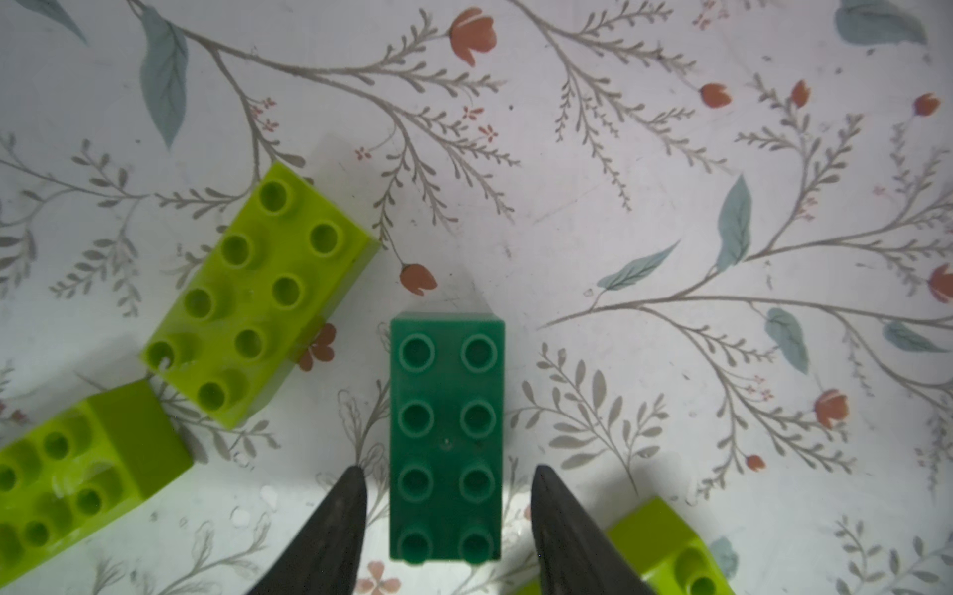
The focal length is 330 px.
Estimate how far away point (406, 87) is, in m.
0.102
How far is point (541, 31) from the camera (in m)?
0.101
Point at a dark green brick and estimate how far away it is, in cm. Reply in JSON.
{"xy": [447, 411], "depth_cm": 8.8}
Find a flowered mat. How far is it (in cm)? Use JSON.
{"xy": [618, 155], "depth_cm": 10.2}
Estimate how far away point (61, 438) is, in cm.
8.8
